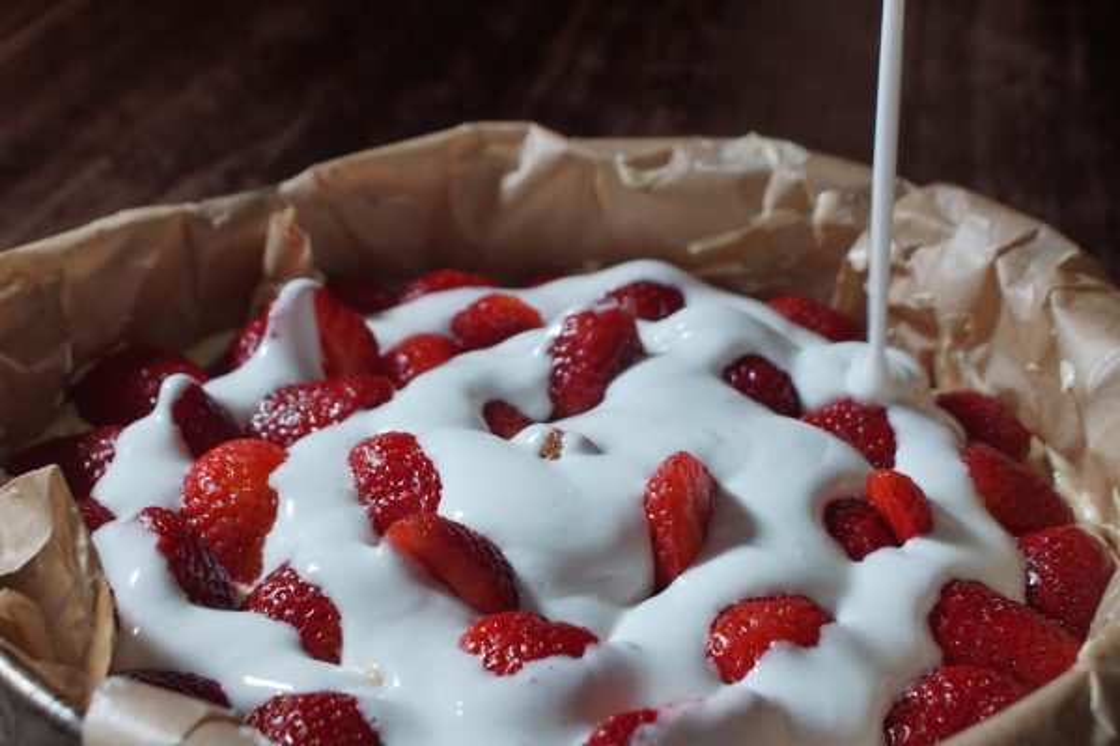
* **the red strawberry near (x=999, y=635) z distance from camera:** 573 millimeters
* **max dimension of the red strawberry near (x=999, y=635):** 35 millimeters
